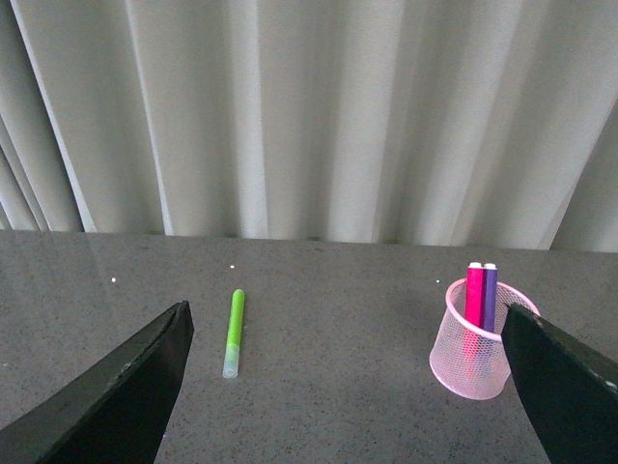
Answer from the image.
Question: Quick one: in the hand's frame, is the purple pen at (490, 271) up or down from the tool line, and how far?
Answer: down by 15.2 cm

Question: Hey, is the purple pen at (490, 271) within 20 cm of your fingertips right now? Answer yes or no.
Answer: no

